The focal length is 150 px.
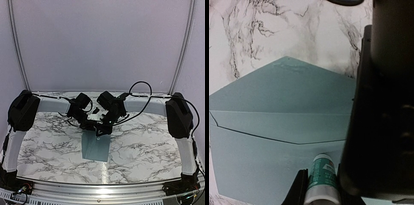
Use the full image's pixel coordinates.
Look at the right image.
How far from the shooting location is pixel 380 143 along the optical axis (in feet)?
0.11

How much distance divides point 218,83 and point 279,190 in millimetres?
136

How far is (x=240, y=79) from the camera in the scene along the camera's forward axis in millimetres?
143

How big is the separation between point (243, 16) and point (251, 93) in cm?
9.8

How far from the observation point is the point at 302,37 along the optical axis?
13.7cm

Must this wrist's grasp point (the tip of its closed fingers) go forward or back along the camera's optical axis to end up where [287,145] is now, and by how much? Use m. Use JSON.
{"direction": "forward", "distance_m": 0.042}

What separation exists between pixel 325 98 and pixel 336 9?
9.7cm

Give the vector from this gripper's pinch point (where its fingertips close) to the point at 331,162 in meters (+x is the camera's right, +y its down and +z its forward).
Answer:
(0.011, -0.004, 0.015)

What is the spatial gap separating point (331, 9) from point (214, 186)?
26.0 centimetres

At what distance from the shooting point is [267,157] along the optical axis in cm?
13.7

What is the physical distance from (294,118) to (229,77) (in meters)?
0.09

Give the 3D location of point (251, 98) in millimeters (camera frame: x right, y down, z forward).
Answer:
(-60, -4, 140)

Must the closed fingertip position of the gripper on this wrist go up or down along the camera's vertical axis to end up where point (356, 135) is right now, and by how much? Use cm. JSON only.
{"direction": "up", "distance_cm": 4.2}

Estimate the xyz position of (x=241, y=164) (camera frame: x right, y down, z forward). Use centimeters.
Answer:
(-7.8, 6.8, 14.0)

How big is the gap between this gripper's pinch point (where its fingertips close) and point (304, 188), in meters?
0.02

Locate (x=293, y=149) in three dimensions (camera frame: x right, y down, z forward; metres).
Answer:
(-0.017, 0.044, 0.135)

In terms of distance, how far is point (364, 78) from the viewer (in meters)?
0.05

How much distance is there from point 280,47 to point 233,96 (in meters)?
0.07

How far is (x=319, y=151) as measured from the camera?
5.20 inches

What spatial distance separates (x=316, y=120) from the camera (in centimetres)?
13.4

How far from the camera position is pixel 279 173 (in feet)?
0.45

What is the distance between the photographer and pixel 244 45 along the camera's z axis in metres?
0.14
